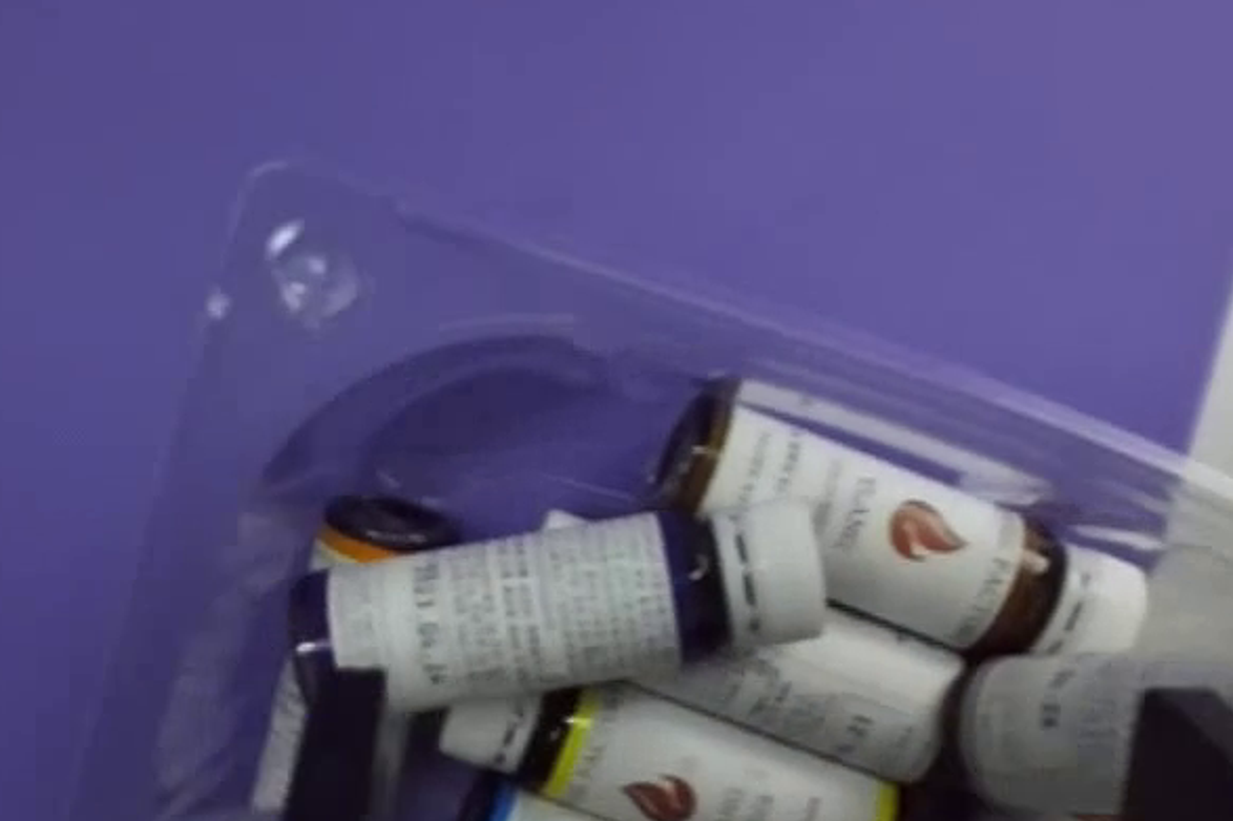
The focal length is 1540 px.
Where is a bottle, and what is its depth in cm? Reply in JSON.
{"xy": [944, 565], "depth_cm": 23.8}
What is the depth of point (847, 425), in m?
0.258
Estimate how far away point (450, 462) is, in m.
0.271
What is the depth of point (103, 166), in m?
0.262
